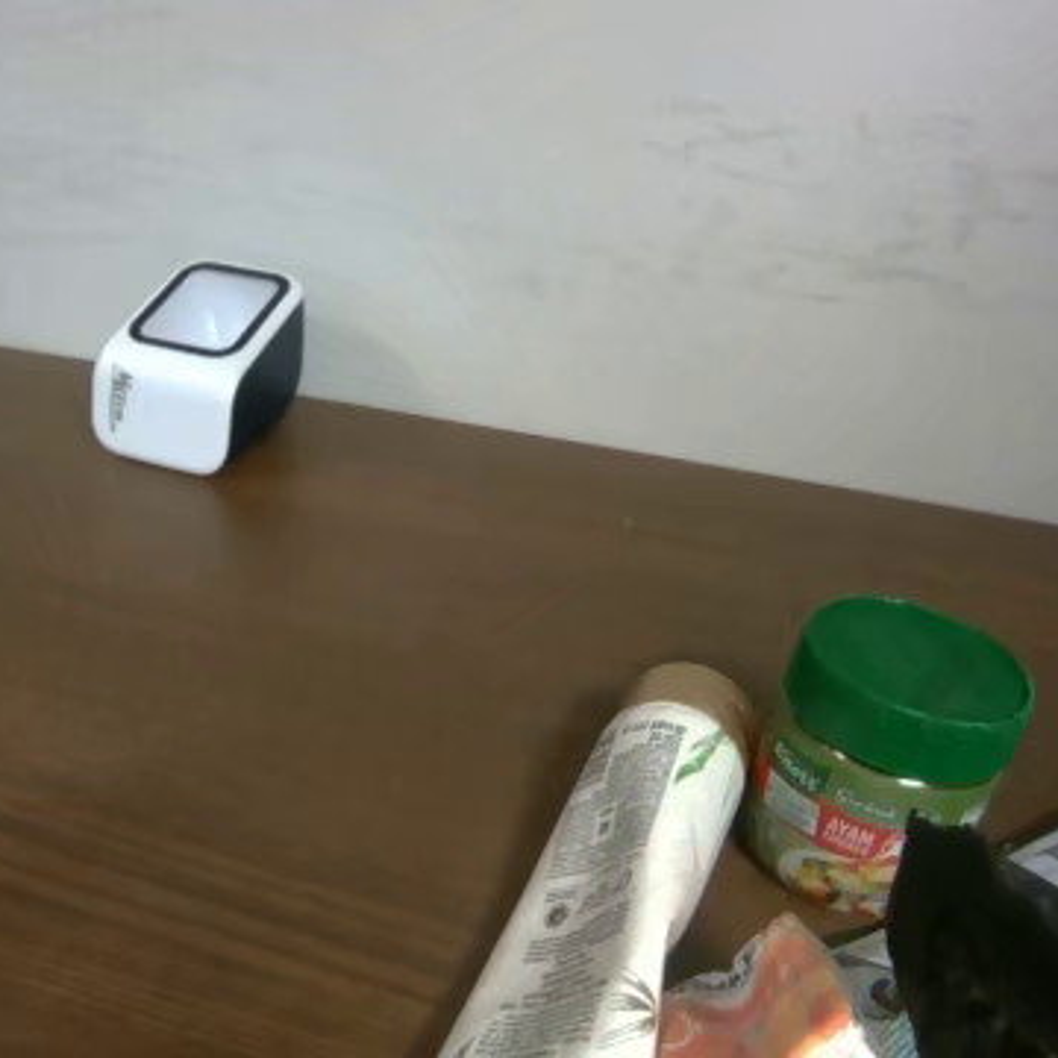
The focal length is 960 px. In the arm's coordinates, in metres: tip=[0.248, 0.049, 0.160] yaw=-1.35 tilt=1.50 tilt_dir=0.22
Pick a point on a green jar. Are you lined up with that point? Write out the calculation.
Green jar: at (889, 745)
Where the gripper would land, going straight down: below the image
Gap right in the image ~ 0.146 m
Gap up in the image ~ 0.142 m
Image right, in the arm's axes = (cos(yaw), sin(yaw)) = (cos(-1.35), sin(-1.35)) = (0.219, -0.976)
Image up, in the arm's axes = (-sin(yaw), cos(yaw)) = (0.976, 0.219)
Move = gap right * image right + gap up * image up = 0.146 * (0.219, -0.976) + 0.142 * (0.976, 0.219) = (0.171, -0.111) m
New position = tip + move = (0.248, 0.049) + (0.171, -0.111) = (0.419, -0.062) m
Distance to move = sqrt(0.171**2 + (-0.111)**2) = 0.204 m
Lined up (within 0.02 m)? 0.204 >= 0.02, so no
